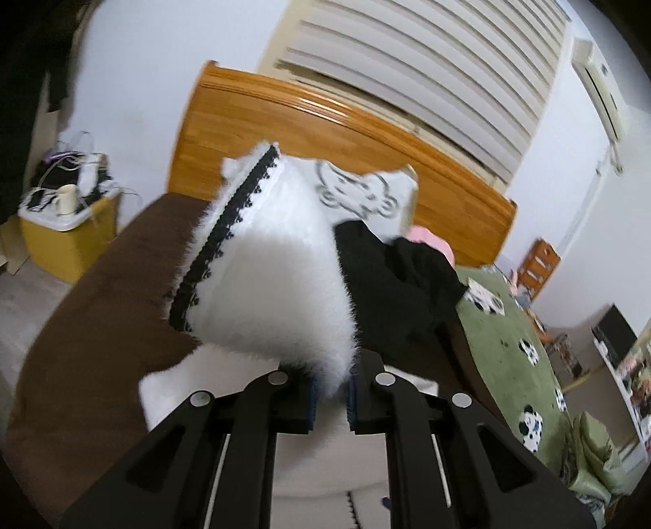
Input: depth check: the glossy orange wooden headboard near (285, 122) beyond the green spotted cover near (517, 354)? Answer yes or no.
Output: yes
Input: Need depth of point (223, 93) from the camera. Give it in meters. Number only.
Output: 0.608
Input: How far is the glossy orange wooden headboard near (285, 122) from the green spotted cover near (517, 354) in meters? Number only.
Output: 0.978
Input: Quick one: depth of point (472, 247) in meters? Number only.
Output: 1.029
